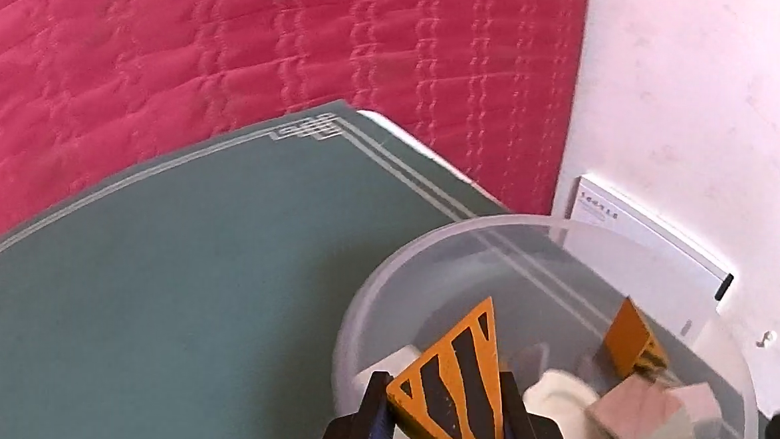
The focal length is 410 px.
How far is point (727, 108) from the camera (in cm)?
54.7
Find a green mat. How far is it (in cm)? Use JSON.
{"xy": [131, 342], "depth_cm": 20.2}
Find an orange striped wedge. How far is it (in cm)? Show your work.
Pixel: (457, 408)
Endpoints: (396, 413), (501, 403)
Span in the image = √((501 − 396)² + (413 − 403)²) = 105 px
Actual span ≈ 2.6 cm
Depth = focal length × actual span ÷ span in the image = 410 × 2.6 ÷ 105 = 10.2 cm
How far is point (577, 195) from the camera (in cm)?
90.2
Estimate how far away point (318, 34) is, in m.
0.431
